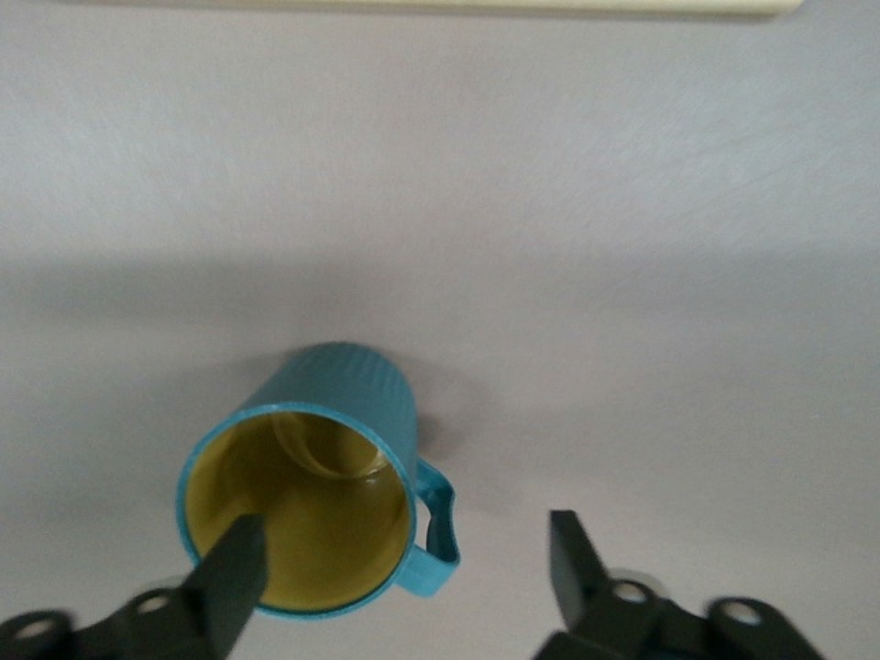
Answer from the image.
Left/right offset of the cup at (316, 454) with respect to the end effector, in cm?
5.0 centimetres left
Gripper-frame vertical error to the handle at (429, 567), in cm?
4.1 centimetres down
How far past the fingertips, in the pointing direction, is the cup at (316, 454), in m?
0.097 metres
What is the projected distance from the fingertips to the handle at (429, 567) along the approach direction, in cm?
4.6 centimetres
